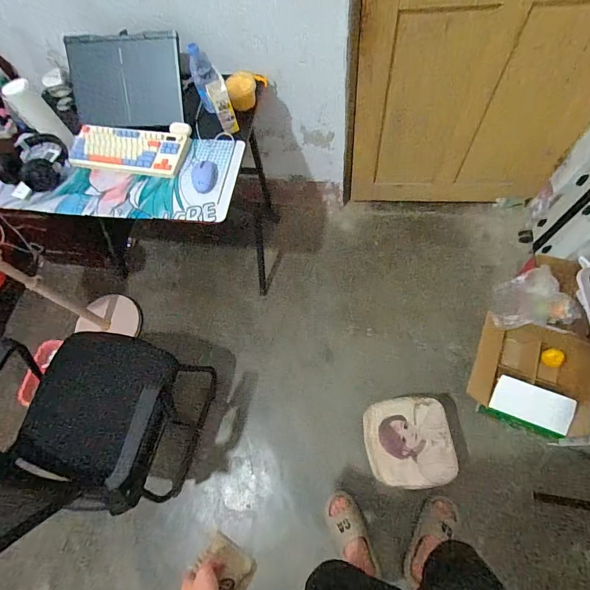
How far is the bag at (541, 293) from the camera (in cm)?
137.4
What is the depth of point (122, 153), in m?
1.06
